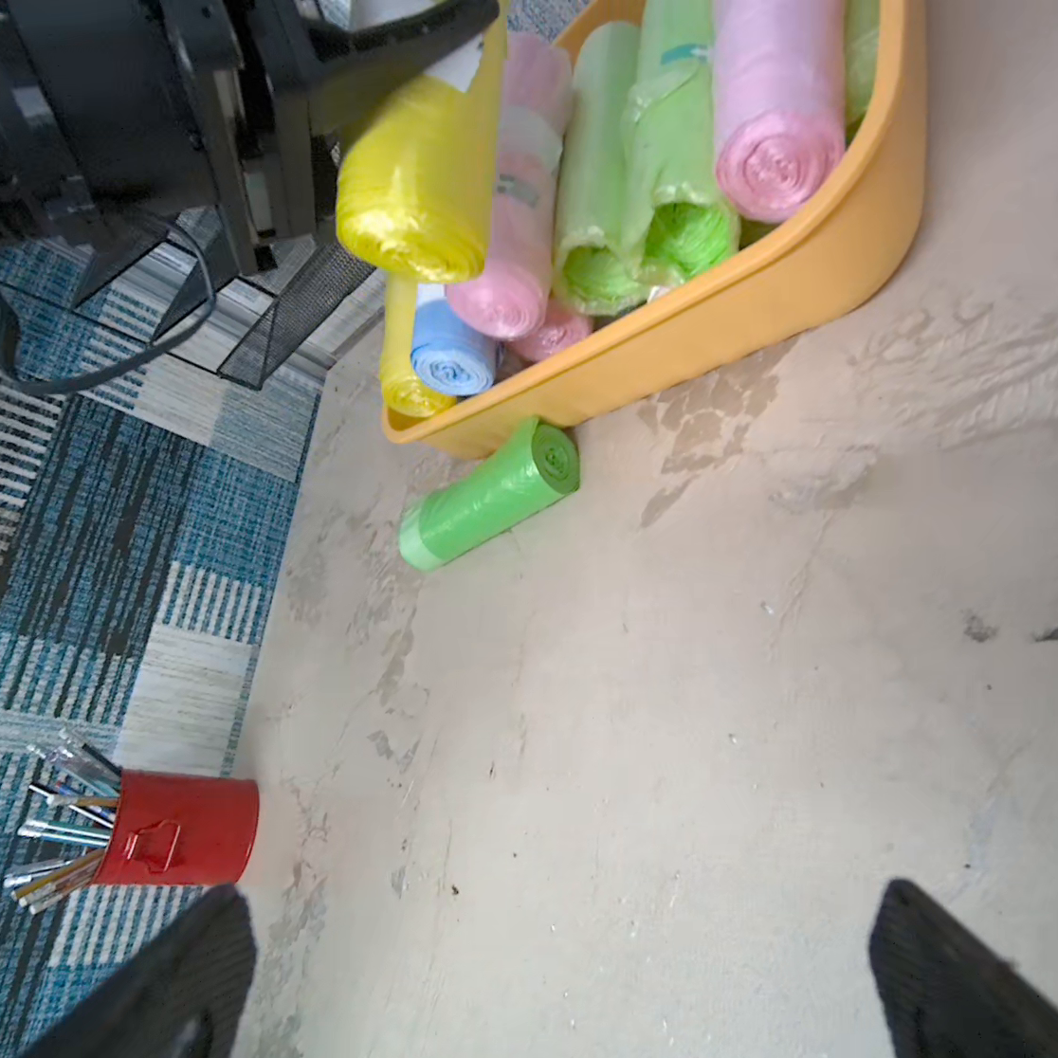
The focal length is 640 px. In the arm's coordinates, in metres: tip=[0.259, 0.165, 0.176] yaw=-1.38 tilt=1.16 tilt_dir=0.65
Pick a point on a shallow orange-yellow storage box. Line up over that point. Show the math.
Shallow orange-yellow storage box: pixel (742, 297)
Where the gripper would land: (951, 937)
Offset right in the image ≈ -0.001 m
Offset up in the image ≈ 0.213 m
Image right, in the arm's axes = (cos(yaw), sin(yaw)) = (cos(-1.38), sin(-1.38)) = (0.190, -0.982)
Image up, in the arm's axes = (-sin(yaw), cos(yaw)) = (0.982, 0.190)
Move = offset right × image right + offset up × image up = -0.001 × (0.190, -0.982) + 0.213 × (0.982, 0.190) = (0.209, 0.041) m
Target = tip + move = (0.259, 0.165) + (0.209, 0.041) = (0.468, 0.206) m
Length of the move = √(0.209² + 0.041²) = 0.213 m
Lined up to begin with (within 0.02 m)? 0.213 ≥ 0.02, so no
